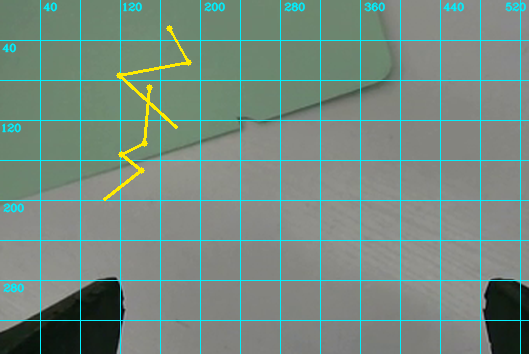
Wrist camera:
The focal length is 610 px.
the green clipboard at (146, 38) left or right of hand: left
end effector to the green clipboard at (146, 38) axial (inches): 11.0
